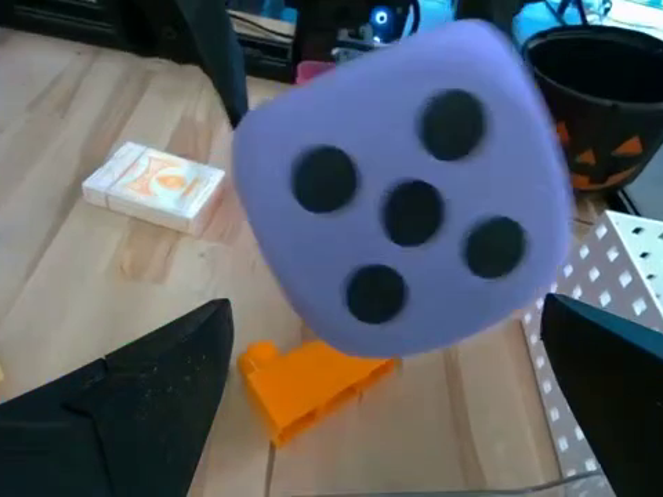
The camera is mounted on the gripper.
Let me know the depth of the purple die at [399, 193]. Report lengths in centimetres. Maybe 10 centimeters.
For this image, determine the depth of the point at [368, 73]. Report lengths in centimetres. About 10 centimeters from the camera.
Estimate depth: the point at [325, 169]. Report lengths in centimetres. The point at [325, 169] sits about 10 centimeters away.
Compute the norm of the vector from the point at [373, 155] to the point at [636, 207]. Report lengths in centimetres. Somewhere around 51 centimeters.
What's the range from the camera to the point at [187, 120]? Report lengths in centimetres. Approximately 47 centimeters.
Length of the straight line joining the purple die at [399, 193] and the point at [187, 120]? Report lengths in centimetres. It's about 42 centimeters.
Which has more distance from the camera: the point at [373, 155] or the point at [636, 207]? My answer is the point at [636, 207].
